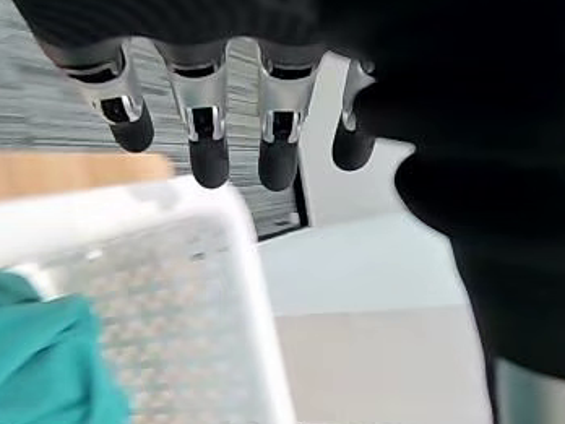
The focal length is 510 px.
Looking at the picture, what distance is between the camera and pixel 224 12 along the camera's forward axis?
0.253ft

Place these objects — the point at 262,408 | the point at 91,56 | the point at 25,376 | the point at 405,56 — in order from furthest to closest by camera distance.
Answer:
1. the point at 262,408
2. the point at 25,376
3. the point at 91,56
4. the point at 405,56

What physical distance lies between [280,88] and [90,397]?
13.8 cm

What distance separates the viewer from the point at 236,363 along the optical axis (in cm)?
22.7

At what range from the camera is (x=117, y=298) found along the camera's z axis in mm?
236

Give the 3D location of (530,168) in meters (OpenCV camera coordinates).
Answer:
(0.025, -0.004, 0.053)

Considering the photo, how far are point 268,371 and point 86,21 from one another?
177 millimetres

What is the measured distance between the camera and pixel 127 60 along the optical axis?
0.12 meters

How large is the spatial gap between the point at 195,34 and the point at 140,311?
177mm

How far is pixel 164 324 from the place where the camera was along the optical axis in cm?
23.2

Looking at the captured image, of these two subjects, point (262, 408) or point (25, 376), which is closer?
point (25, 376)

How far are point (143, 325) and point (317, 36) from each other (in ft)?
0.64

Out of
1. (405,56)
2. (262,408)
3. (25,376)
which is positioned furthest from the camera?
(262,408)

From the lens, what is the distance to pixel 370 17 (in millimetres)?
58

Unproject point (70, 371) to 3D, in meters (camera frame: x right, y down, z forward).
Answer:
(-0.079, 0.059, 0.183)

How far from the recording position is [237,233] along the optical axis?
8.51 inches

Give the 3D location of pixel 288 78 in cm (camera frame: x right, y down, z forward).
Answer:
(0.1, -3.4, 13.2)

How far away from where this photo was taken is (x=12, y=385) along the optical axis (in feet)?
0.54

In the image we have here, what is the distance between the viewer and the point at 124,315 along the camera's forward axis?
23.7 cm

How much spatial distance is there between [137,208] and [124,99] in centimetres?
4.3

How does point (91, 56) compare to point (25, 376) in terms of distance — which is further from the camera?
point (25, 376)
